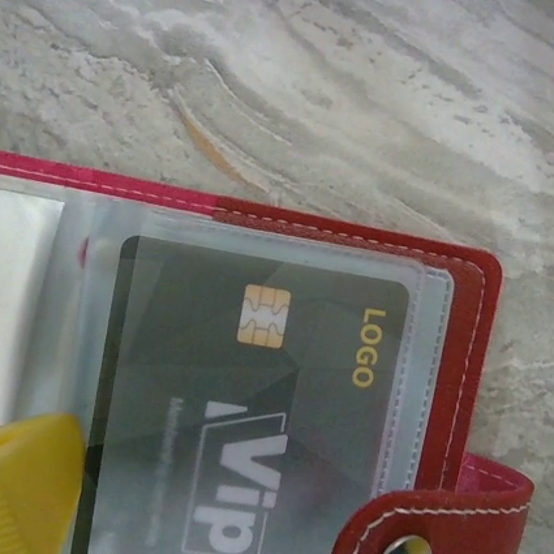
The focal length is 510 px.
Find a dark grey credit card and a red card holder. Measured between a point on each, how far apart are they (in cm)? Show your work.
Dark grey credit card: pixel (250, 365), depth ≈ 9.3 cm
Red card holder: pixel (467, 505), depth ≈ 8.0 cm
Difference in the image plane ≈ 4.1 cm
Depth difference = 9.3 − 8.0 = 1.3 cm
Distance = √(difference in the image plane² + depth difference²) = √(4.1² + 1.3²) = 4.3 cm
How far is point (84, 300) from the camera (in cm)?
9.2
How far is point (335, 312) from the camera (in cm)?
9.7
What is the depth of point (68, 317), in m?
0.09
